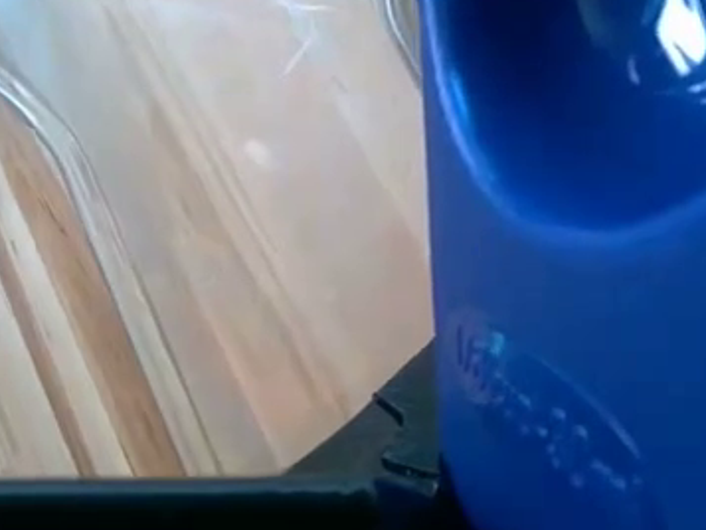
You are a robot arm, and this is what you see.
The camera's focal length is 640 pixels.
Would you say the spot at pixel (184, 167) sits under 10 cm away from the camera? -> no
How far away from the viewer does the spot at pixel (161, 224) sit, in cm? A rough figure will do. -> 24 cm
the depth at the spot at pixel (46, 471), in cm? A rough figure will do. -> 33 cm
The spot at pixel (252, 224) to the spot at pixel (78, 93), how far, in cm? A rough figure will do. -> 11 cm
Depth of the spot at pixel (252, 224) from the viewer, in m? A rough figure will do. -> 0.21 m
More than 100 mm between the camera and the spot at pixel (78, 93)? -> yes
